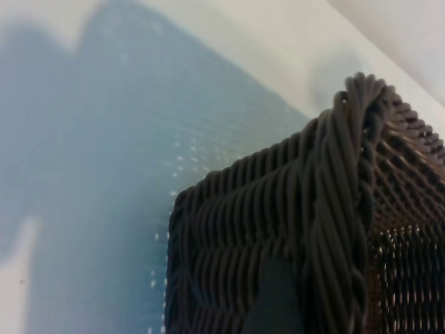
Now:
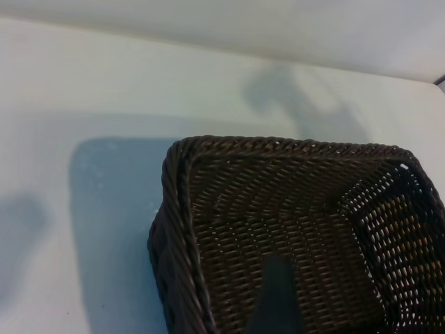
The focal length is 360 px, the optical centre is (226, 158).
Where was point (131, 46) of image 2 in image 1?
out of view
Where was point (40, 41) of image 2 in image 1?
out of view
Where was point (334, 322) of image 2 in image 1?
out of view
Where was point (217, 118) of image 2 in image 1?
[289, 105]
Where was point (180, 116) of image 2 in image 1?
[247, 84]
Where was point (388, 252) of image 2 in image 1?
out of view
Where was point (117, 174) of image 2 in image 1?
[132, 153]
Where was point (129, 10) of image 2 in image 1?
out of view
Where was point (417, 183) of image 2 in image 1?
out of view
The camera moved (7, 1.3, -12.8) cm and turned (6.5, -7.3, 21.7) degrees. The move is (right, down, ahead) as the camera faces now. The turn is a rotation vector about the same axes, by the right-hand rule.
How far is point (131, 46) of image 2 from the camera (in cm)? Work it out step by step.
Match in image 1: out of view, so can't triangulate
Depth ~ 34.5 cm
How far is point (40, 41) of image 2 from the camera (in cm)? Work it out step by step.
Match in image 1: out of view, so can't triangulate
Depth ~ 29.6 cm
